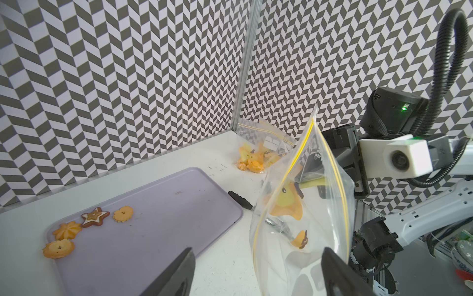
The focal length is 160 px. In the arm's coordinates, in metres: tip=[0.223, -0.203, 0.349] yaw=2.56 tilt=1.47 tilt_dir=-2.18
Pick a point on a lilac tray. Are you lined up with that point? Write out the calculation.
Lilac tray: pixel (184, 210)
Spot straight below the gripper: below the image
Gap right in the image ~ -0.115 m
Gap up in the image ~ 0.277 m
Image right, in the arm's axes = (cos(yaw), sin(yaw)) = (cos(2.56), sin(2.56)) = (-0.836, 0.549)
Image up, in the arm's axes = (-sin(yaw), cos(yaw)) = (-0.549, -0.836)
Move = gap right * image right + gap up * image up = -0.115 * (-0.836, 0.549) + 0.277 * (-0.549, -0.836) = (-0.056, -0.295) m
Target = tip + move = (0.223, -0.203) + (-0.056, -0.295) = (0.167, -0.498) m
Length of the move = sqrt((-0.056)**2 + (-0.295)**2) = 0.300 m
Lined up (within 0.02 m)? 0.300 >= 0.02, so no
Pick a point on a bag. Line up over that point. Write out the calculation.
Bag: pixel (321, 214)
Spot straight below the gripper: below the image
Gap right in the image ~ 0.055 m
Gap up in the image ~ 0.030 m
Image right, in the arm's axes = (cos(yaw), sin(yaw)) = (cos(2.56), sin(2.56)) = (-0.836, 0.549)
Image up, in the arm's axes = (-sin(yaw), cos(yaw)) = (-0.549, -0.836)
Move = gap right * image right + gap up * image up = 0.055 * (-0.836, 0.549) + 0.030 * (-0.549, -0.836) = (-0.062, 0.005) m
Target = tip + move = (0.223, -0.203) + (-0.062, 0.005) = (0.161, -0.198) m
Length of the move = sqrt((-0.062)**2 + 0.005**2) = 0.062 m
Lined up before moving (within 0.02 m)? 0.062 >= 0.02, so no
